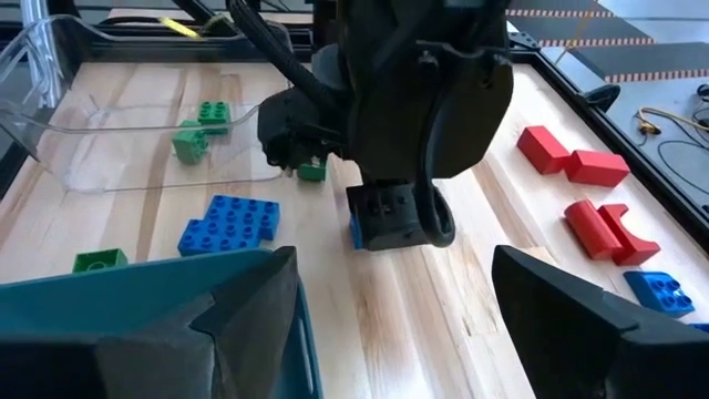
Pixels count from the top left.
Query: Compared with pixel (60, 41), is pixel (573, 38) farther from the camera? (Y/N)
Result: Y
Query: Depth of pixel (650, 34) from the viewer, in centimeters?
Result: About 325.6 cm
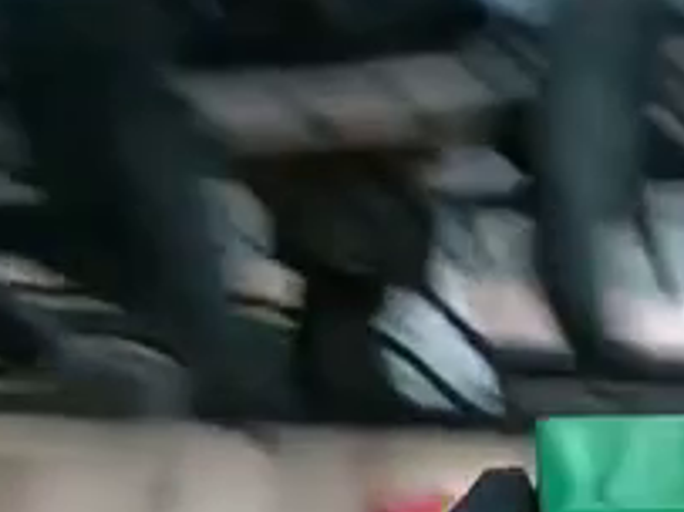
Query: Compared with pixel (611, 469), is pixel (584, 180) farther from the camera? (Y/N)
Result: Y
Query: Depth of pixel (675, 35) from the viewer, in centimeters?
Result: About 20.7 cm
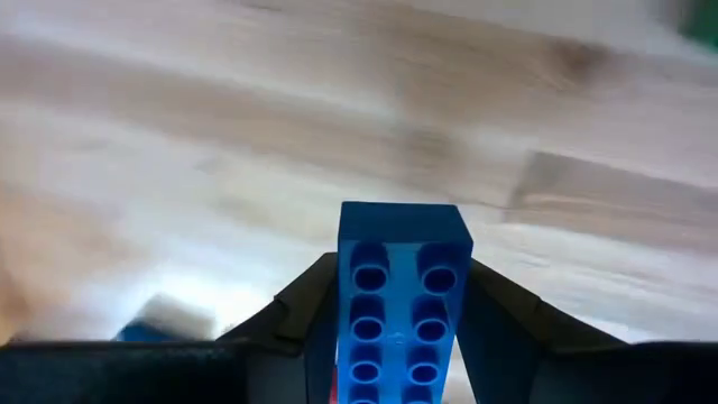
Query: Compared with pixel (84, 235), is pixel (100, 47) farther from the camera? (Y/N)
Result: N
Query: Depth of pixel (244, 220) from the viewer, in centimeters?
Result: About 22.9 cm
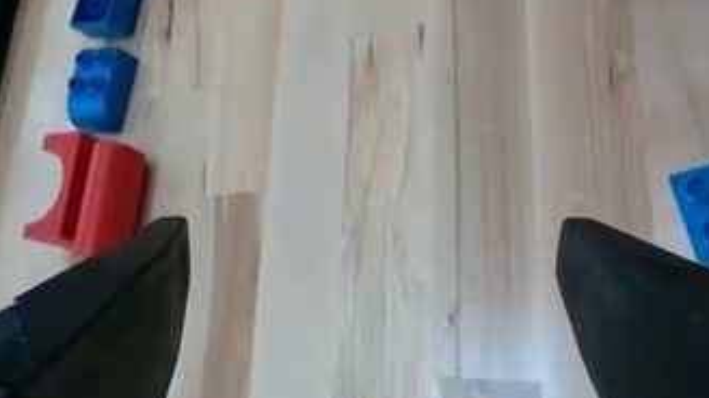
Query: Compared with pixel (582, 107), is pixel (606, 236) farther from the camera? (Y/N)
Result: N
Query: Depth of pixel (379, 301) from the viewer, in centimeters?
Result: About 31.4 cm
